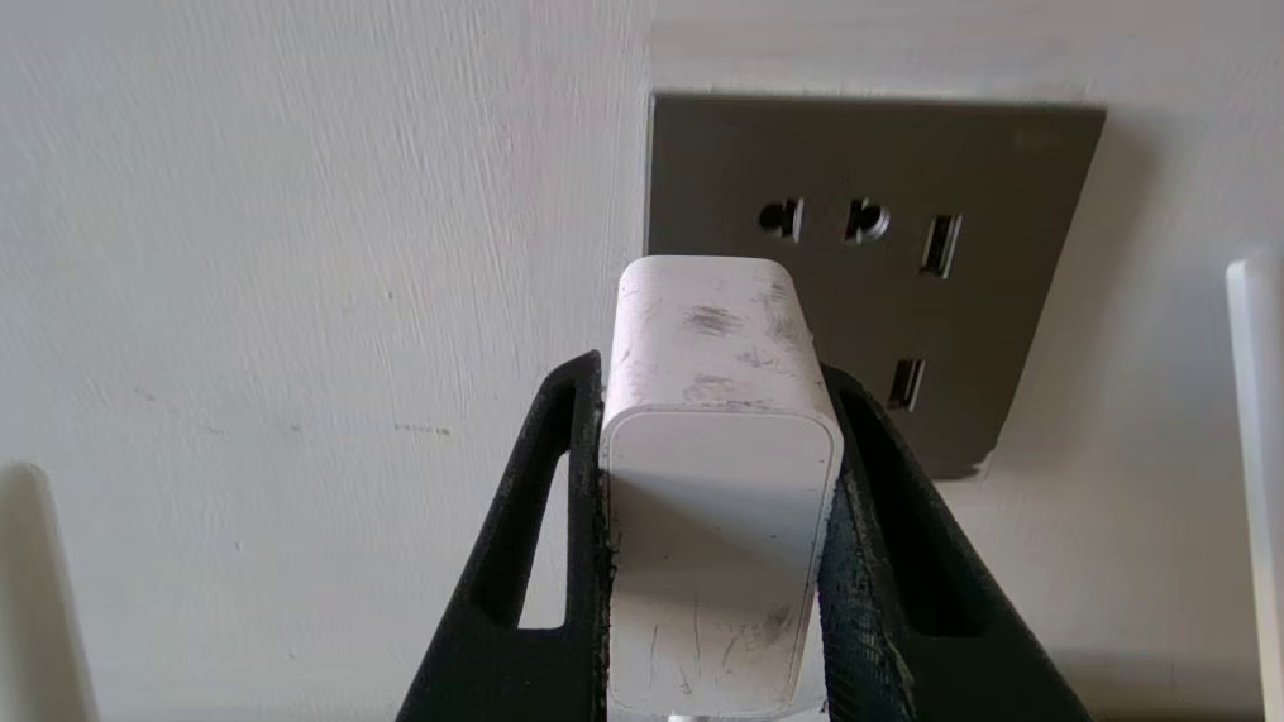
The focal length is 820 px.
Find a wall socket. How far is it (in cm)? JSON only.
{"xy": [903, 199], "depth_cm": 16.0}
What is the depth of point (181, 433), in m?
0.198
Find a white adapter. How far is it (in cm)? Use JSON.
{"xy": [724, 445], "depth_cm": 9.9}
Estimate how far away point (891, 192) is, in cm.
16.0
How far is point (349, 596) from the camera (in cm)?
22.8
